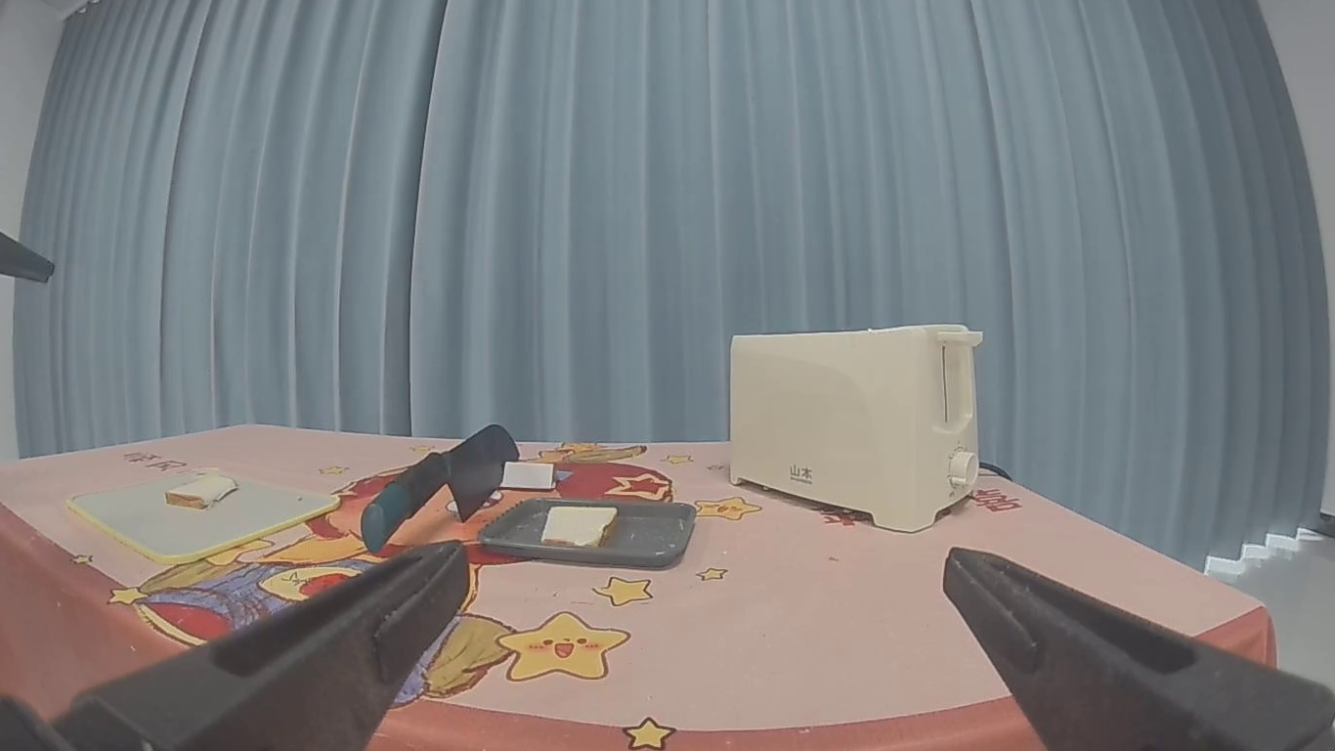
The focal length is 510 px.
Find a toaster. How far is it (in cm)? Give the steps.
Location: (860, 422)
Edge pixels: (856, 331), (856, 511)
Size in pixels = 511 - 331 = 180 px
True size ≈ 14.9 cm
Depth = focal length * true size / size in pixels = 510 * 14.9 / 180 = 42.2 cm
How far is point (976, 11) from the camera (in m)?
1.292
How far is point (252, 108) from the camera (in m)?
1.339
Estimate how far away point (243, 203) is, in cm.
132.4
